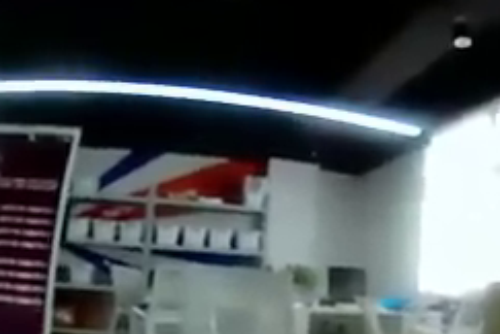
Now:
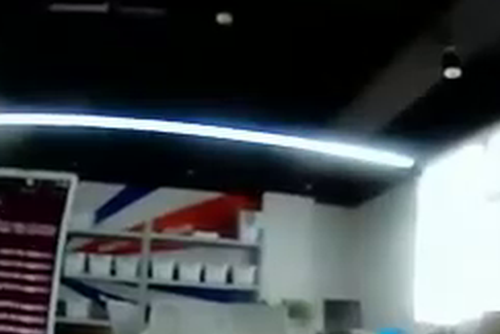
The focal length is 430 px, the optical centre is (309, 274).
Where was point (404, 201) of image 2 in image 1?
[411, 169]
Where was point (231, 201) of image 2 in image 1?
[236, 166]
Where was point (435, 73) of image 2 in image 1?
[444, 42]
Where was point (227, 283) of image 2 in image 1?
[231, 248]
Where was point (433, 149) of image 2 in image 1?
[441, 119]
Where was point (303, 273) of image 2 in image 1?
[308, 239]
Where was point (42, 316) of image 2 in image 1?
[42, 272]
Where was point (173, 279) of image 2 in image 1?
[177, 244]
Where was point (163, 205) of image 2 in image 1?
[168, 170]
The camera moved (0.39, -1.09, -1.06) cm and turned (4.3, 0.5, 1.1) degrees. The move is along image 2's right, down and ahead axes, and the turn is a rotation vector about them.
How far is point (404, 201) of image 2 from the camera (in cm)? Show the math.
Same point in image 1: (411, 169)
Lens distortion: small
Without the rotation = (411, 169) rotated by (-4.3, -0.5, -1.1) degrees = (404, 201)
Disparity in x = 404 − 404 = 0 px, too small to triangulate
Depth by eye ≈ 486.6 cm
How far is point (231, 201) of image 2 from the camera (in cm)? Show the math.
Same point in image 1: (236, 166)
Lens distortion: small
Without the rotation = (236, 166) rotated by (-4.3, -0.5, -1.1) degrees = (232, 201)
Disparity in x = 232 − 231 = 1 px, too small to triangulate
Depth by eye ≈ 540.0 cm
